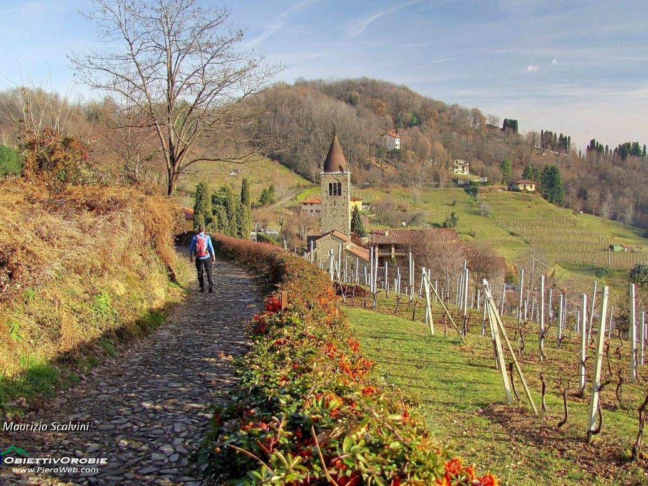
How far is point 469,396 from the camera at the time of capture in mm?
6384

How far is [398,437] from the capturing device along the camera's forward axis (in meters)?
2.13

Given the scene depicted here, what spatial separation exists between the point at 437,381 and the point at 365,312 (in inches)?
269

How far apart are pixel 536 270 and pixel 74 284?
45.0m

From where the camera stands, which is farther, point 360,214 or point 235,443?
point 360,214

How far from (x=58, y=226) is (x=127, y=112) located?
1565cm

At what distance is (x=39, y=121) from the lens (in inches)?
651

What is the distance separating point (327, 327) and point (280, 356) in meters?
1.30

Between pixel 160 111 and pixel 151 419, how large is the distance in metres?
15.4

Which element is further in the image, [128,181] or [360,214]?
[360,214]

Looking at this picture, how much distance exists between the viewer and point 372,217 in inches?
3030

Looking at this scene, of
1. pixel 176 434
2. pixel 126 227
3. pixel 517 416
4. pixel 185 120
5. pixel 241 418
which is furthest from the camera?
pixel 185 120

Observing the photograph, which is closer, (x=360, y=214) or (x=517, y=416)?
(x=517, y=416)

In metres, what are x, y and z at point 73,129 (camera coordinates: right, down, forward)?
(-11.60, -5.28, 23.04)

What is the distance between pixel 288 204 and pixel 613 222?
52.6 m

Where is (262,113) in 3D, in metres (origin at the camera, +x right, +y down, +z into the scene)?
(-2.48, -5.27, 19.71)

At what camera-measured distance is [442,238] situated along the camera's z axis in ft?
151

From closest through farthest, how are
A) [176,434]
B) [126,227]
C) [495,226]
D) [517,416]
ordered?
[176,434]
[517,416]
[126,227]
[495,226]

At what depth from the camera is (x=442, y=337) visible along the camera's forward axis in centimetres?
1077

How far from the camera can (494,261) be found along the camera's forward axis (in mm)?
42090

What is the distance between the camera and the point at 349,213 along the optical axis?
5614 cm

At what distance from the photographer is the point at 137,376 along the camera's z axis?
607 cm

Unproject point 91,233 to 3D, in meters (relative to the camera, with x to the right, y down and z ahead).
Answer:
(-3.57, -0.15, 7.61)
